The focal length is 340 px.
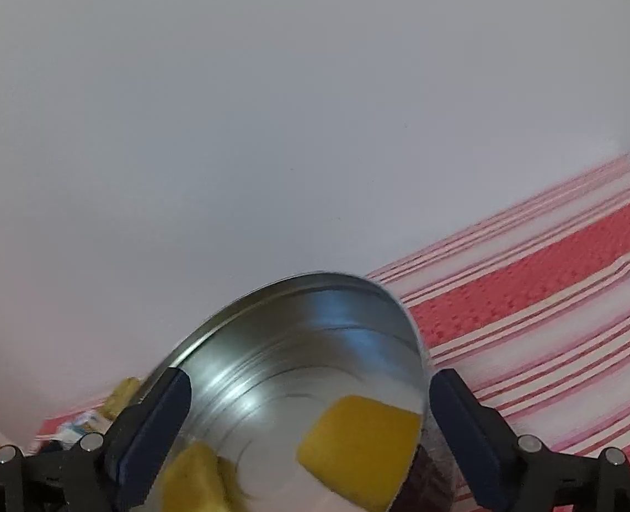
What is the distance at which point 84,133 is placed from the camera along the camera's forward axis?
0.890 ft

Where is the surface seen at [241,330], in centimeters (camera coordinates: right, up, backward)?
(-5.9, -5.9, -26.2)

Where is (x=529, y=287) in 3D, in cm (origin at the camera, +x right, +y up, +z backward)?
(17.9, -2.4, -24.2)

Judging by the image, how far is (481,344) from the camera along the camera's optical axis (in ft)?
0.75

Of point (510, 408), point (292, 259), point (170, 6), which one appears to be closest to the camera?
point (510, 408)

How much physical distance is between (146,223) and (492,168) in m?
0.34

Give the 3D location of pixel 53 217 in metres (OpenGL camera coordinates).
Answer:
(-0.308, 0.050, -0.315)

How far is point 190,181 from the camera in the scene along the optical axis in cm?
29.9

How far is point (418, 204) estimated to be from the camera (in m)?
0.30

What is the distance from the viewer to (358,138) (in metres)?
0.28

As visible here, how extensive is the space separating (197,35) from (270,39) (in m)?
0.06

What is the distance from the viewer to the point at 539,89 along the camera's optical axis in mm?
241

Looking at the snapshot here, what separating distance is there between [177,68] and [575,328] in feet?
1.24

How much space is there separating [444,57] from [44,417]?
96.1cm

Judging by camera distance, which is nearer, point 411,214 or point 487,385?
point 487,385

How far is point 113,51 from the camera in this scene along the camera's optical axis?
0.765ft

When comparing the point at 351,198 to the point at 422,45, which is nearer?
the point at 422,45

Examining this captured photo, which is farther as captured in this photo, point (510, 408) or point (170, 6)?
point (170, 6)

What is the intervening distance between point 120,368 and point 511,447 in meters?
0.51

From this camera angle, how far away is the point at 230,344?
0.26 m

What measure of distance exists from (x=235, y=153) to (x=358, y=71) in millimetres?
127

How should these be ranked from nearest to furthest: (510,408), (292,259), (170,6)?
(510,408)
(170,6)
(292,259)

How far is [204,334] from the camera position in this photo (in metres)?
0.26
